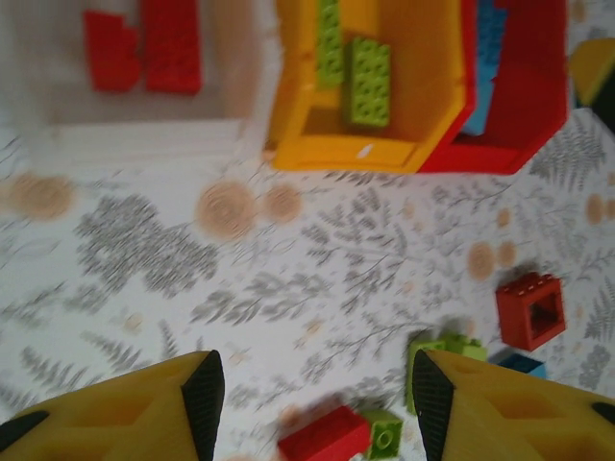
Which side of the frame should the arm head for if it wants to touch the red lego located at (530, 326): left or right?
Right.

Suppose the picture is rotated 180 degrees. Which side of the gripper would the red lego located at (530, 326) then be on, right or left?
Left.

